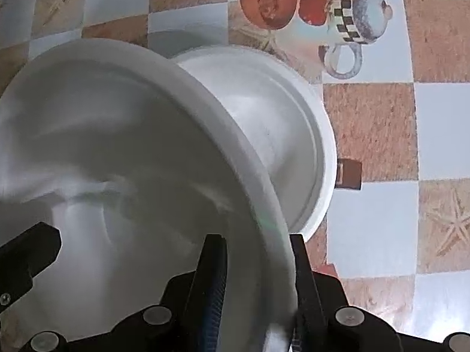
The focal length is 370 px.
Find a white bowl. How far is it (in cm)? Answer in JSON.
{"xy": [281, 115], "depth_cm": 23.3}
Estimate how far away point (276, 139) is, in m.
0.24
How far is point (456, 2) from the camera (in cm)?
21.8
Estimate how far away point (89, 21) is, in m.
0.27
